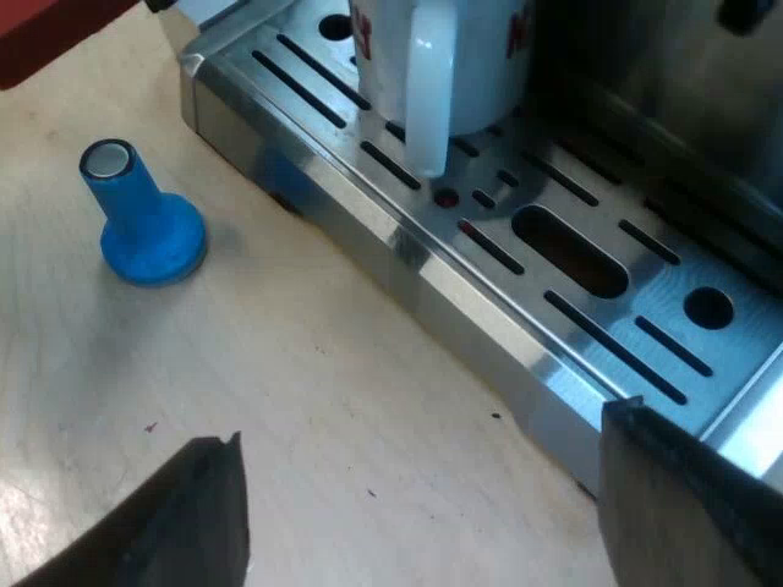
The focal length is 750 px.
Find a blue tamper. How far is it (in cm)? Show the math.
Position in the image: (142, 219)
Edges: (79, 167), (189, 273)
Size in the image = √((189 − 79)² + (273 − 167)²) = 153 px
Real size ≈ 7.2 cm
Depth = focal length × real size / size in the image = 750 × 7.2 / 153 = 35.3 cm
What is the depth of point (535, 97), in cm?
35.3
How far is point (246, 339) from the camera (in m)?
0.360
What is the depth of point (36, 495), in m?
0.327
